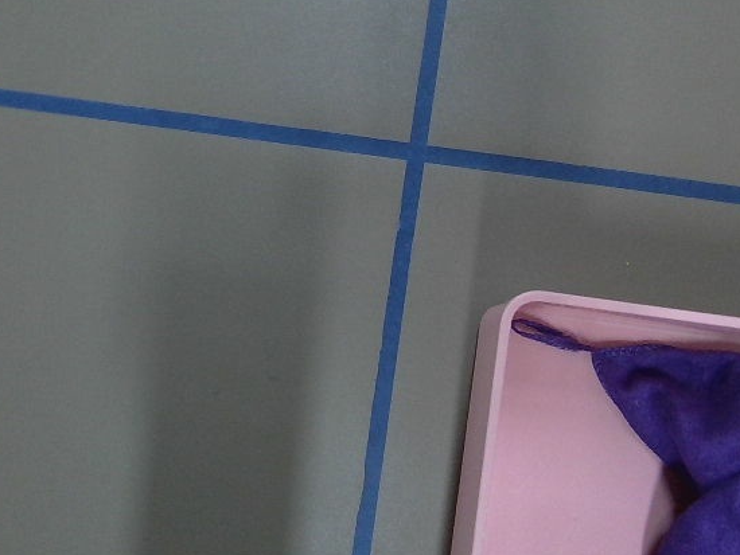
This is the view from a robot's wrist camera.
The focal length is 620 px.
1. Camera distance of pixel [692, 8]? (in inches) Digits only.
13.9
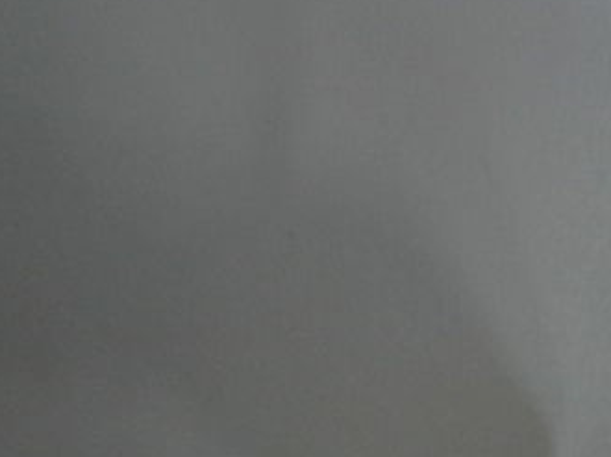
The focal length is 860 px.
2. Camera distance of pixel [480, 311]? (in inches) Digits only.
10.0
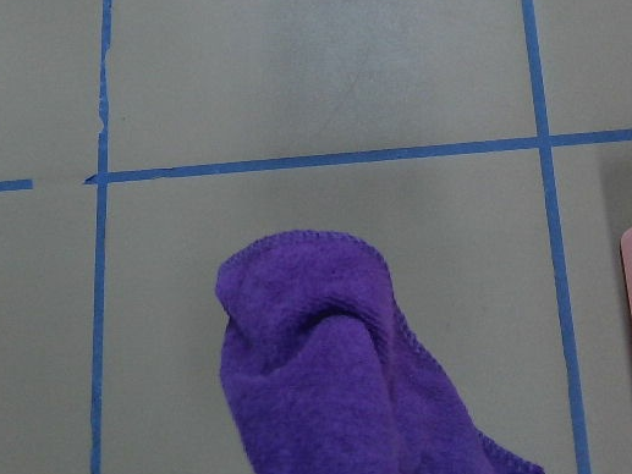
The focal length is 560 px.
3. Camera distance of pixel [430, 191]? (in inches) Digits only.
19.5
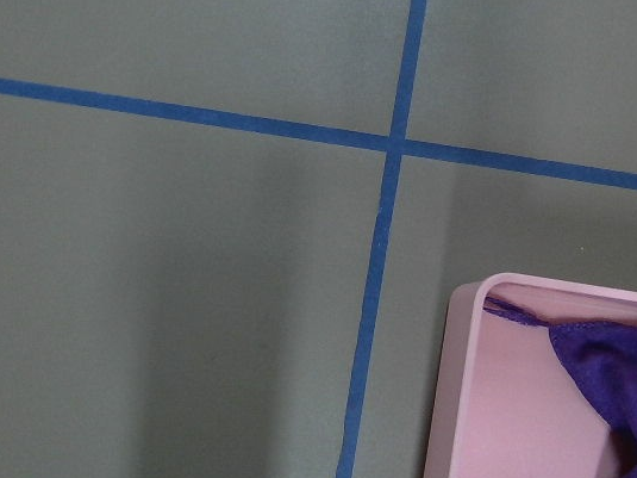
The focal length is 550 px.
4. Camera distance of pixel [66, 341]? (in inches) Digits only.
14.1
